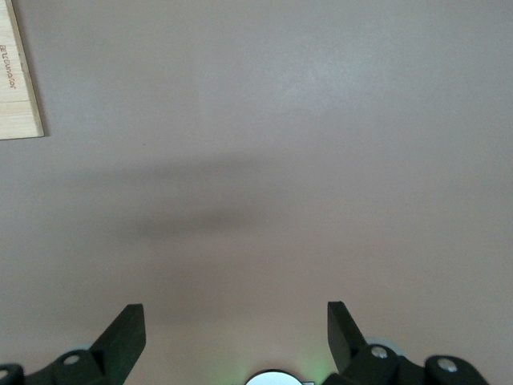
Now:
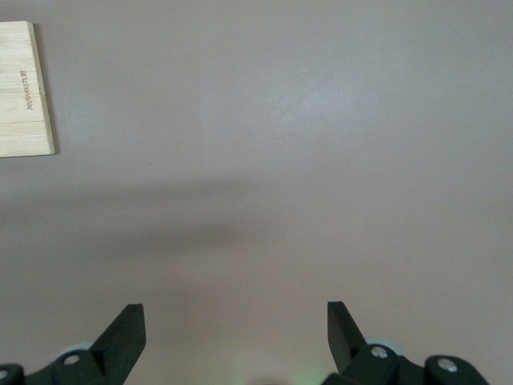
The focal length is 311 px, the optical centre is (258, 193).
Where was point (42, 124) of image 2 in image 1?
[27, 104]
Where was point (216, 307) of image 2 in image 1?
[219, 293]
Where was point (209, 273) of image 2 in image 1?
[211, 259]
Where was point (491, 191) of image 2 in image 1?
[512, 168]
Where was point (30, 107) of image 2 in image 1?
[13, 86]
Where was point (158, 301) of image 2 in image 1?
[159, 288]
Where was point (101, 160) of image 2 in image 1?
[93, 142]
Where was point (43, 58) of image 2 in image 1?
[23, 31]
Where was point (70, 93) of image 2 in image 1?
[56, 69]
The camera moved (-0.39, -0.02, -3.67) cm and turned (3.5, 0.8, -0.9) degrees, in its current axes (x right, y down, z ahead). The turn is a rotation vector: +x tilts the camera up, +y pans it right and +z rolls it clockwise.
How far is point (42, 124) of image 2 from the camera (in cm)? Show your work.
Match in image 1: (27, 104)
Lens distortion: small
Corrected for the turn = (27, 104) rotated by (-3.5, -0.8, 0.9) degrees = (25, 120)
Disparity in x = 25 − 42 = -17 px
Pixels from centre = 25 − 258 = -233 px
Depth = (focal length × move right − pixels from centre × move ahead) / disparity = (311 × (-0.39) − (-233) × (-3.67)) / (-17) = (-121.29 − 855.11) / (-17) = -976.4 / (-17) = 57.4 cm
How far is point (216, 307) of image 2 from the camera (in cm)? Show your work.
Match in image 1: (219, 293)
Lens distortion: small
Corrected for the turn = (219, 293) rotated by (-3.5, -0.8, 0.9) degrees = (212, 314)
Disparity in y = 314 − 307 = 7 px, too small to triangulate
Estimated depth ≈ 66.2 cm
